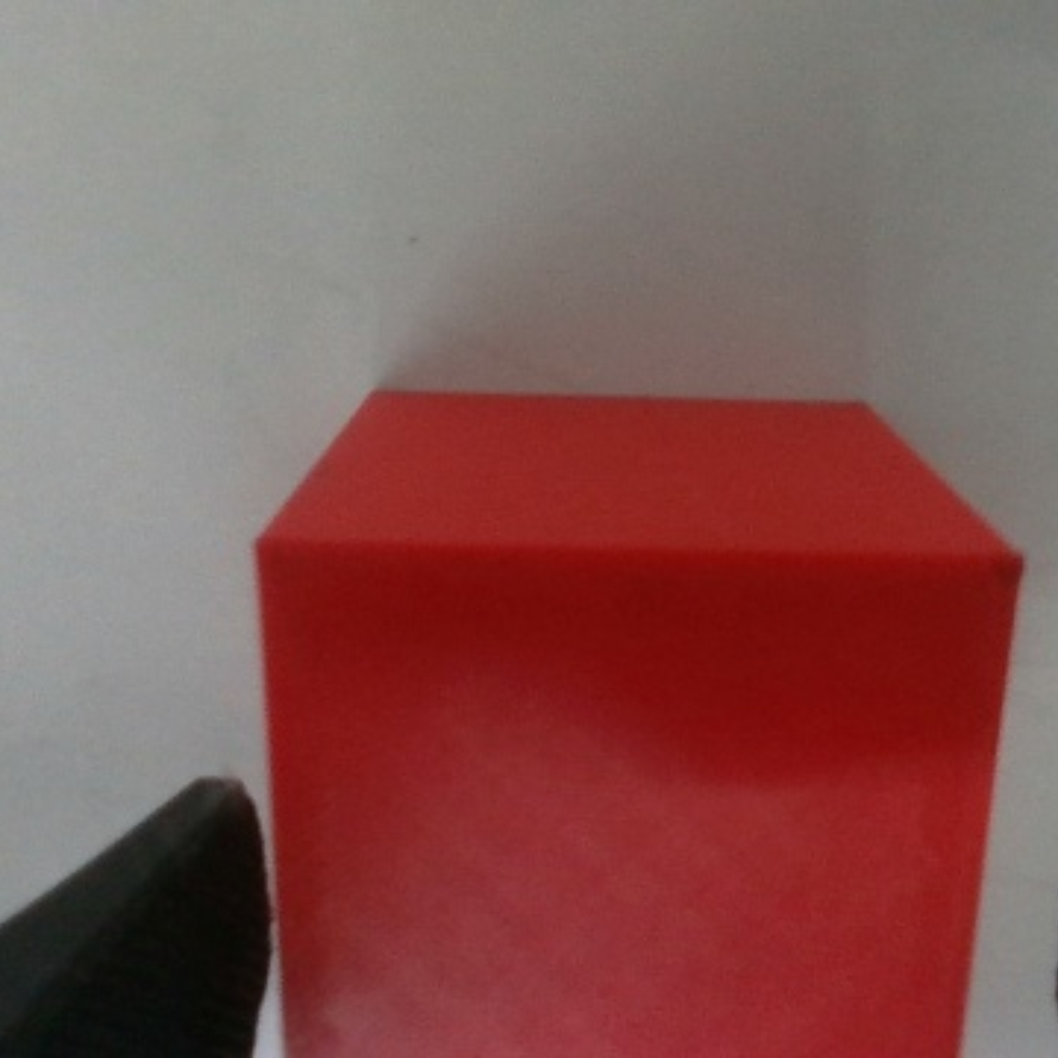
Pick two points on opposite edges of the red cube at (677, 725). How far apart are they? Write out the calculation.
True size ~ 5.1 cm
Edge pixels: (271, 725), (997, 725)
Size in pixels = 997 - 271 = 726 px
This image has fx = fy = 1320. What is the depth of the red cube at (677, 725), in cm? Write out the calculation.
Distance = focal length * true size / size in pixels = 1320 * 5.1 / 726 = 9.3 cm
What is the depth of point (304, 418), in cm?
13.4
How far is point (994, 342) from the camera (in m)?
0.135
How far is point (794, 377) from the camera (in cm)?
13.4
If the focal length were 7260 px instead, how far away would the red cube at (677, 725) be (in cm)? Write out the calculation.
Distance = focal length * true size / size in pixels = 7260 * 5.1 / 726 = 51.0 cm
